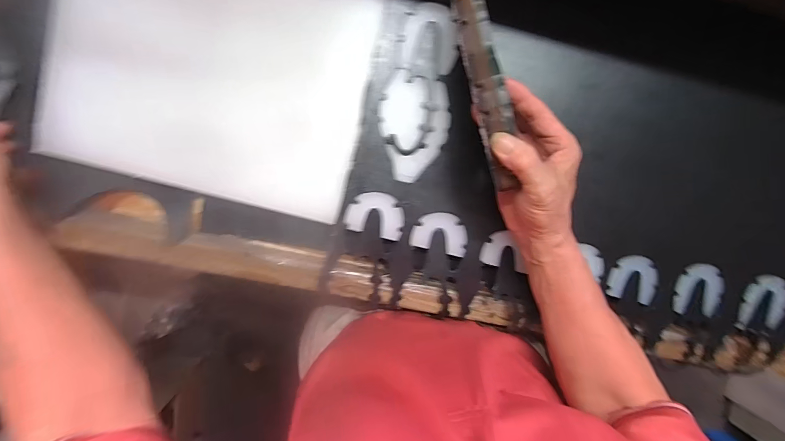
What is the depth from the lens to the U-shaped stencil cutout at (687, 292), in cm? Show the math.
Edge pixels: (706, 263), (706, 317)
True size parallel to the image plane ≈ 6.4 cm
Size in the image = 317 − 263 = 54 px
Focal length ≈ 360 px
Distance from the camera = focal length × true size ÷ size in the image = 360 × 6.4 ÷ 54 = 42.7 cm
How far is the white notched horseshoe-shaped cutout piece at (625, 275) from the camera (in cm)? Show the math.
Edge pixels: (609, 271), (657, 284)
True size parallel to the image plane ≈ 5.8 cm
Size in the image = √((657 − 609)² + (284 − 271)²) = 50 px
Distance from the camera = focal length × true size ÷ size in the image = 360 × 5.8 ÷ 50 = 41.8 cm
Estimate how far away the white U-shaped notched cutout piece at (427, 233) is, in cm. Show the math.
Edge pixels: (412, 227), (467, 241)
True size parallel to the image plane ≈ 6.3 cm
Size in the image = √((467 − 412)² + (241 − 227)²) = 57 px
Distance from the camera = focal length × true size ÷ size in the image = 360 × 6.3 ÷ 57 = 39.8 cm
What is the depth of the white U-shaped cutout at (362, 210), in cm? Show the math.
Edge pixels: (346, 207), (404, 222)
True size parallel to the image plane ≈ 6.4 cm
Size in the image = √((404 − 346)² + (222 − 207)²) = 60 px
Distance from the camera = focal length × true size ÷ size in the image = 360 × 6.4 ÷ 60 = 38.4 cm
